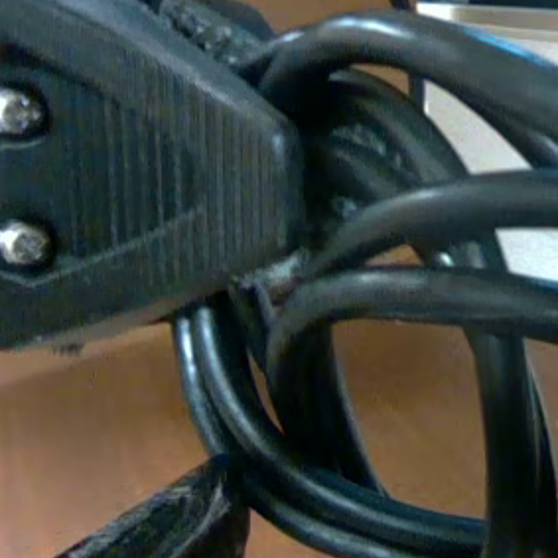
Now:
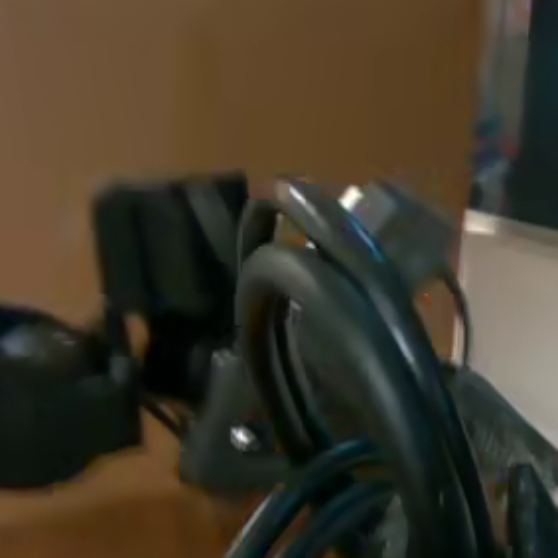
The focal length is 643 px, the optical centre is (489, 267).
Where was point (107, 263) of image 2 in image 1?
moved
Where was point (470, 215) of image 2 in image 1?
[423, 8]
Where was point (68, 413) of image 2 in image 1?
moved
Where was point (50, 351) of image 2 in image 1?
moved
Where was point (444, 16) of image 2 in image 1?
out of view
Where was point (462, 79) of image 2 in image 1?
out of view
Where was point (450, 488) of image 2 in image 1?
on the gripper
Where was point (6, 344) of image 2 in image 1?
moved
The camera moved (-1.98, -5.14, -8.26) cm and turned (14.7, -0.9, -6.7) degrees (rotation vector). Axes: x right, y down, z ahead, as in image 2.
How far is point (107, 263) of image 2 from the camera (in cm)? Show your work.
Match in image 1: it moved, so can't triangulate
Depth ≈ 28.8 cm
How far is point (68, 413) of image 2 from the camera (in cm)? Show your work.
Match in image 1: it moved, so can't triangulate
Depth ≈ 26.9 cm
